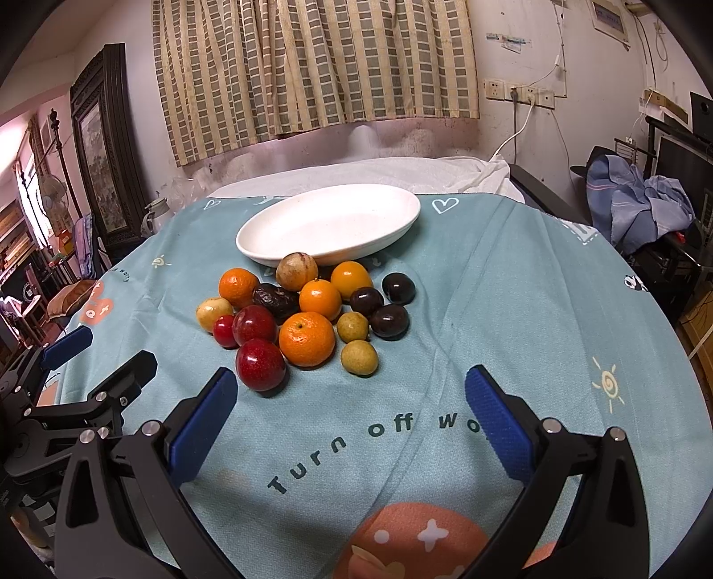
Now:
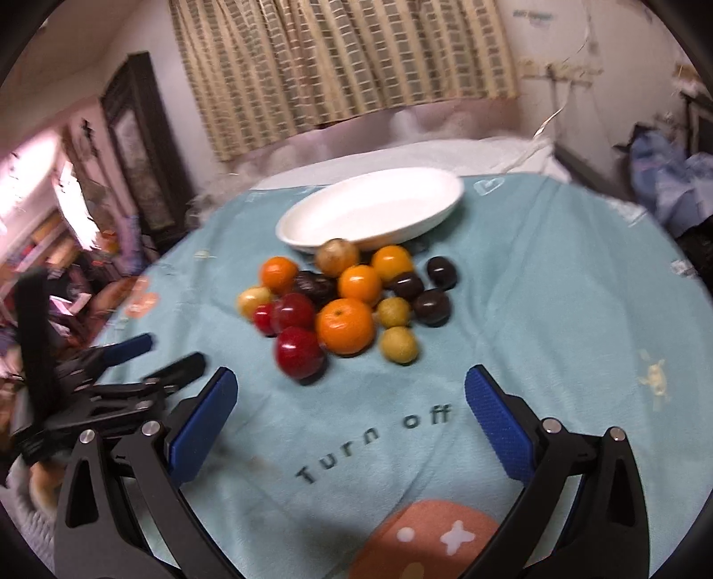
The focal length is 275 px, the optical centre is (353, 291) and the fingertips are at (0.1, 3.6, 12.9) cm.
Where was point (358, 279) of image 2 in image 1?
[318, 294]
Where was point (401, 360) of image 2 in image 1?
[362, 372]
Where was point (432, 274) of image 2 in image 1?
[388, 290]
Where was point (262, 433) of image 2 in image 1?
[229, 445]
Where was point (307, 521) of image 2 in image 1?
[284, 530]
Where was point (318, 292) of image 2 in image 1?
[278, 305]
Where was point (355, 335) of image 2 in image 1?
[317, 348]
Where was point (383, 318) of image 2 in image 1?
[343, 332]
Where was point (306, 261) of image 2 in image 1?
[264, 273]
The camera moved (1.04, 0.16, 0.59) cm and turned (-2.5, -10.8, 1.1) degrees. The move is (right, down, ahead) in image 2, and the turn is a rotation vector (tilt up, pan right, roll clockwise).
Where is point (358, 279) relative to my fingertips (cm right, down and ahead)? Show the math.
In image 1: (318, 294)
Lens distortion: small
With the camera's turn undone = (318, 294) rotated by (2.5, 10.8, -1.1) degrees = (370, 282)
Shift in x = 370 - 358 = 12 px
Pixels from centre = 370 - 353 = 17 px
Depth = (focal length * move right - pixels from centre * move ahead) / shift = (275 * 1.04 - 17 * 0.59) / 12 = (286 - 10.03) / 12 = 275.97 / 12 = 23.0 cm
Right of the camera = (x - centre x) * depth / focal length = (358 - 353) * 23.0 / 275 = 0.4 cm
Down from the camera = (y - centre y) * depth / focal length = (279 - 291) * 23.0 / 275 = -1.0 cm
Offset = (right, down, depth) - fingertips = (0.4, -1.0, 23.0) - (0.1, 3.6, 12.9) = (0.3, -4.6, 10.1) cm
Would closing now pinch that exact spot? no
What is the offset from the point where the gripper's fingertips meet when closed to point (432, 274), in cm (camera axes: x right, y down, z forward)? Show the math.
In image 1: (388, 290)
Lens distortion: too large to triangulate
Estimated depth ≈ 22.5 cm
Right of the camera = (x - centre x) * depth / focal length = (432 - 353) * 22.5 / 275 = 6.5 cm
Down from the camera = (y - centre y) * depth / focal length = (274 - 291) * 22.5 / 275 = -1.4 cm
Offset = (right, down, depth) - fingertips = (6.5, -1.4, 22.5) - (0.1, 3.6, 12.9) = (6.4, -5.0, 9.6) cm
Would closing now pinch that exact spot? no
